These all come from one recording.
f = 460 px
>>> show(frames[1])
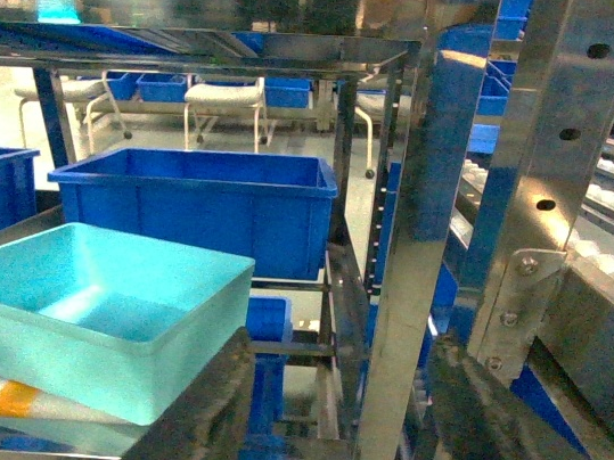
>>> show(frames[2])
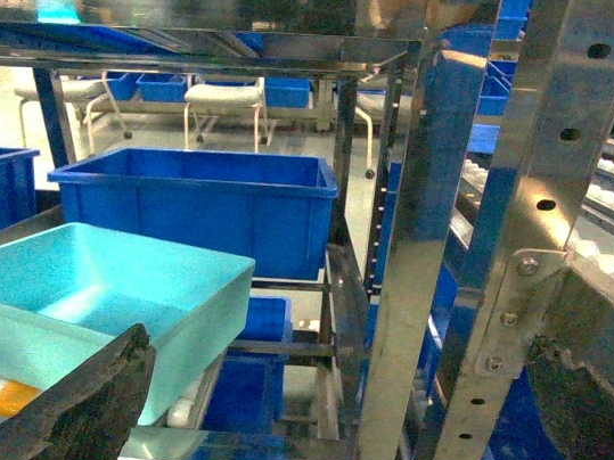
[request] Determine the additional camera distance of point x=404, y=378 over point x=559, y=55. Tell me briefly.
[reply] Just about 8.2 cm.
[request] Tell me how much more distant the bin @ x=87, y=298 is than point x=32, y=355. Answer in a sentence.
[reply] The gap is 22.0 cm.
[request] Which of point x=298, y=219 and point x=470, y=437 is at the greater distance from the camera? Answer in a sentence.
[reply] It's point x=298, y=219.
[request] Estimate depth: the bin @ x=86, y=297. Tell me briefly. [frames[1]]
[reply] Roughly 69.0 cm from the viewpoint.
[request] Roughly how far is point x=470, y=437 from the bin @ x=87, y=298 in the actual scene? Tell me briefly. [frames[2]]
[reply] About 56.0 cm, straight-line.
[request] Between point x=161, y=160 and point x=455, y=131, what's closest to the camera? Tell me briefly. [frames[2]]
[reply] Should be point x=455, y=131.
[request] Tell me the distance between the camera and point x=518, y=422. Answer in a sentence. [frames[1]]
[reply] It's about 7.2 cm away.
